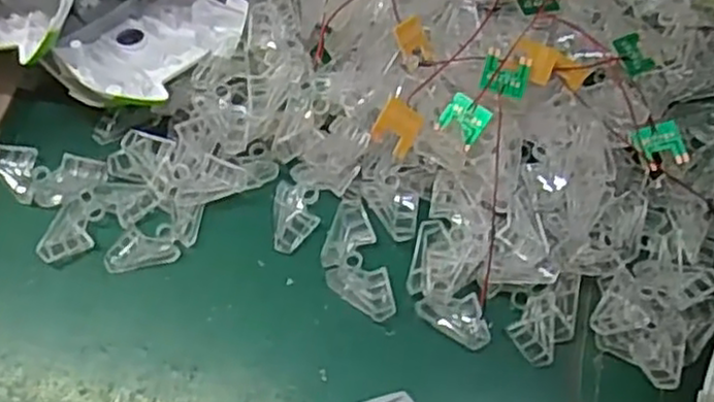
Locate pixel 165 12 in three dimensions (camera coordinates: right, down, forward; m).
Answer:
(-0.113, -0.111, 0.438)

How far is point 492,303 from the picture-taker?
386 mm

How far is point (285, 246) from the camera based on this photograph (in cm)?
39.9

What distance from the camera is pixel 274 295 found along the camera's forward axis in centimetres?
38.7

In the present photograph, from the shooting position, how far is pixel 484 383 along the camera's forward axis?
370 mm

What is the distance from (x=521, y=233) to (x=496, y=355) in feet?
0.209

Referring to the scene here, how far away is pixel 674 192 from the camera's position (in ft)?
1.337

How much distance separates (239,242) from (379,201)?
0.258ft

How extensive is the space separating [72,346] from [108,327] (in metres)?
0.019

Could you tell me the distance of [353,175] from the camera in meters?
0.407

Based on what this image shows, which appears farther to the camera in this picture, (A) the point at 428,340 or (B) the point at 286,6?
(B) the point at 286,6

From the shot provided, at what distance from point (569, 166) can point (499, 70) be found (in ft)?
0.206

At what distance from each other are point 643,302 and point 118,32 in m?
0.322

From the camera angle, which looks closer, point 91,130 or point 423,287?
point 423,287

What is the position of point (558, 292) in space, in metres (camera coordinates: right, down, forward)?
(0.104, 0.047, 0.382)

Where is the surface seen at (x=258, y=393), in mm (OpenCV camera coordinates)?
(-48, 95, 365)

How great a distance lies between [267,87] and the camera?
40.6cm

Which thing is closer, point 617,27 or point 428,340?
point 428,340

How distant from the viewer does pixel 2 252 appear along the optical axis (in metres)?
0.394

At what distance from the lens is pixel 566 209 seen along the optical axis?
1.261 feet

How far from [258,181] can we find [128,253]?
0.258 feet
